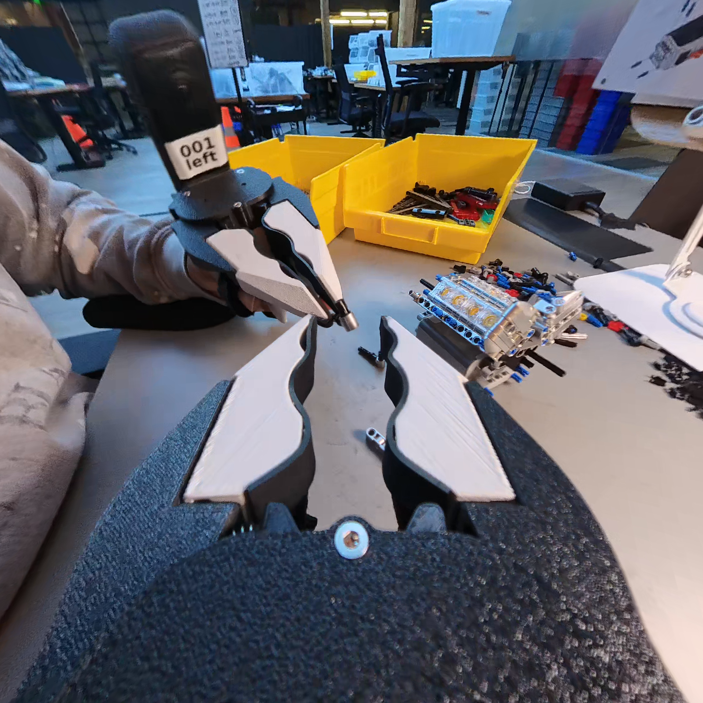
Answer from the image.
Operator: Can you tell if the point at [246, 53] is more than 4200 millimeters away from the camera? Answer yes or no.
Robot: No.
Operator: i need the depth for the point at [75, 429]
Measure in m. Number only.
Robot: 0.217
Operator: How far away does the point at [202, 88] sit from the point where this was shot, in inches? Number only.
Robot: 6.8
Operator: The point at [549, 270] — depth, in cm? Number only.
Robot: 38.4
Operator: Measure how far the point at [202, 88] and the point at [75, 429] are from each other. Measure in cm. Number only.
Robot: 24.5
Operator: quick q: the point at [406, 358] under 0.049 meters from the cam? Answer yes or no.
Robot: No.
